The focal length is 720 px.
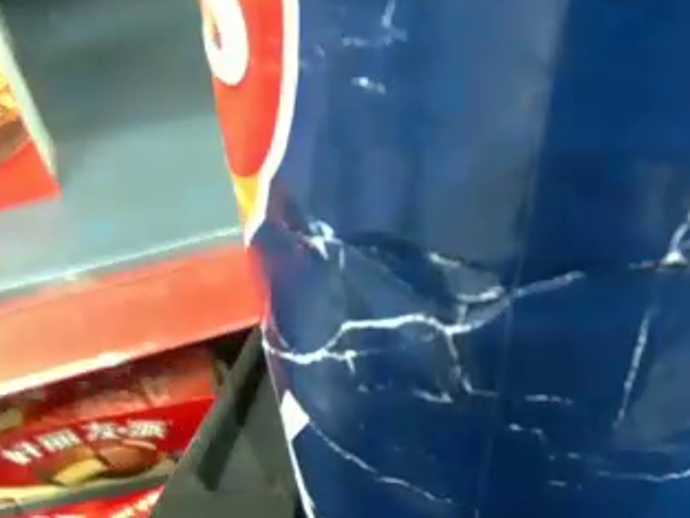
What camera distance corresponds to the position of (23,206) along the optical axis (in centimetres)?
36.4

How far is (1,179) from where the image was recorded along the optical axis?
1.190ft

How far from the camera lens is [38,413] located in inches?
23.94

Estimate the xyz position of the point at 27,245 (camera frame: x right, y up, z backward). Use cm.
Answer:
(-14.3, 0.6, -34.8)

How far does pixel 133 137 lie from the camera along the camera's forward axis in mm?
390

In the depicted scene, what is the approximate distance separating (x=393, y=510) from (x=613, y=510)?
0.019 meters

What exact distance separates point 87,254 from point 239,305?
71mm

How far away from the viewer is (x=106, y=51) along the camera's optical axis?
17.58 inches

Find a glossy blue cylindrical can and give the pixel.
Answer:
[607, 230]

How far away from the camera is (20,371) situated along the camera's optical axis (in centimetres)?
34.3

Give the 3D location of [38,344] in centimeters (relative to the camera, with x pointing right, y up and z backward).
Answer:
(-13.6, -3.9, -33.9)

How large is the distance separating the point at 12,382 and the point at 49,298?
0.045 meters

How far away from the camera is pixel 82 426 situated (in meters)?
0.603

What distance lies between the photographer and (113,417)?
23.70 inches
